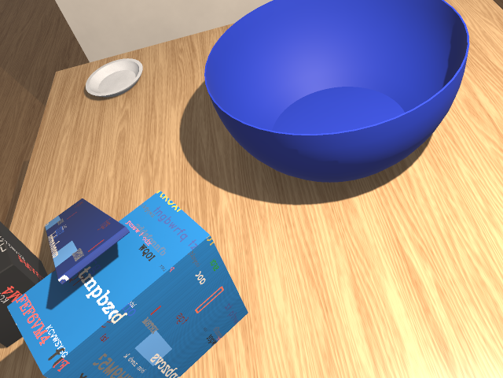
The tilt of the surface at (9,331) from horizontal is 90 degrees.
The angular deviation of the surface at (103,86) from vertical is 89 degrees.
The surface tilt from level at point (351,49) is 61 degrees.
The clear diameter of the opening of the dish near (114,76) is 7.0 cm.
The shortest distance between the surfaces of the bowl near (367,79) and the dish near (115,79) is 17.9 cm.
